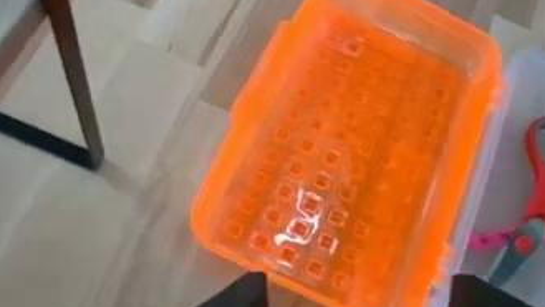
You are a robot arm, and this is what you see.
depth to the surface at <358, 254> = 315 mm
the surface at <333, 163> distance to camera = 338 mm
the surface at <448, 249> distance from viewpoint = 289 mm
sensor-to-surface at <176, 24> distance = 366 mm
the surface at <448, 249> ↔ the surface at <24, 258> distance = 227 mm
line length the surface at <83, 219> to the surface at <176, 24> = 143 mm
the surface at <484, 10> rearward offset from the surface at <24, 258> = 135 mm
